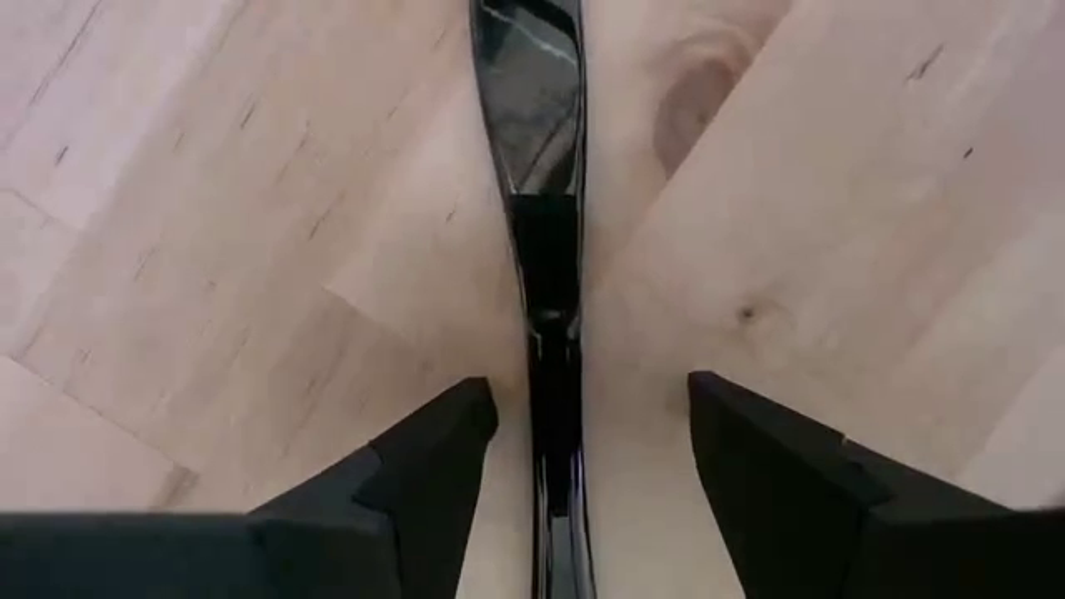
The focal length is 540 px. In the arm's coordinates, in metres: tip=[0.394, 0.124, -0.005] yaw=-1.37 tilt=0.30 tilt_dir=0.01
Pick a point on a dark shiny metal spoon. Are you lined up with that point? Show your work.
Dark shiny metal spoon: at (549, 350)
Spot straight below the gripper: (586, 398)
Offset right in the image ≈ -0.007 m
Offset up in the image ≈ 0.011 m
Image right, in the arm's axes = (cos(yaw), sin(yaw)) = (cos(-1.37), sin(-1.37)) = (0.199, -0.980)
Image up, in the arm's axes = (-sin(yaw), cos(yaw)) = (0.980, 0.199)
Move = offset right × image right + offset up × image up = -0.007 × (0.199, -0.980) + 0.011 × (0.980, 0.199) = (0.009, 0.009) m
New position = tip + move = (0.394, 0.124) + (0.009, 0.009) = (0.403, 0.133) m
Length of the move = √(0.009² + 0.009²) = 0.013 m
Lined up (within 0.02 m)? 0.013 < 0.02, so yes
